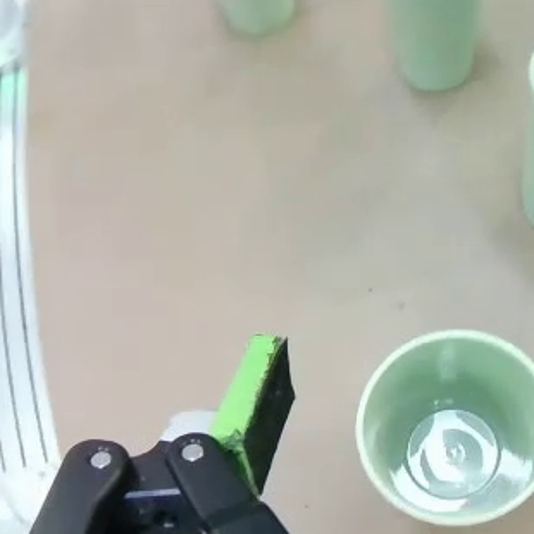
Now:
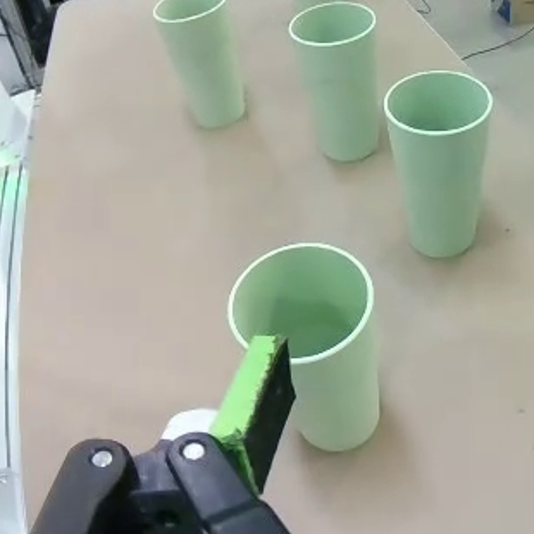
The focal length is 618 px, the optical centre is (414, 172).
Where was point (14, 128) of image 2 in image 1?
[6, 17]
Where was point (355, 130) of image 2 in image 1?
[448, 56]
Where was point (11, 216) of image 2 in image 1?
[9, 131]
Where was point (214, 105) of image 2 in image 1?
[254, 9]
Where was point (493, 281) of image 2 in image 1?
out of view
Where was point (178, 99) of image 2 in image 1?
out of view
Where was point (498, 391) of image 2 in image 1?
out of view
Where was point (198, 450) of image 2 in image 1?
on the gripper
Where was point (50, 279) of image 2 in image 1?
[67, 258]
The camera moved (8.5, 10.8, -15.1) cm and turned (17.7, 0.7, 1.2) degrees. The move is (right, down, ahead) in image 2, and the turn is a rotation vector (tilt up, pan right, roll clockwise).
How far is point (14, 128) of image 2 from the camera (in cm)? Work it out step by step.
Match in image 1: (6, 17)
Lens distortion: too large to triangulate
Depth: about 98.4 cm
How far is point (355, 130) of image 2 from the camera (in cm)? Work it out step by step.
Match in image 1: (448, 56)
Lens distortion: small
Corrected for the turn = (448, 56) rotated by (-17.7, -0.7, -1.2) degrees = (440, 248)
Parallax in y = 248 - 130 = 118 px
Pixels from centre = 248 - 172 = 76 px
Depth = (focal length * move down - pixels from centre * move ahead) / parallax = (618 * 10.8 - 76 * (-15.1)) / 118 = (6674.4 - (-1147.6)) / 118 = 7822 / 118 = 66.3 cm
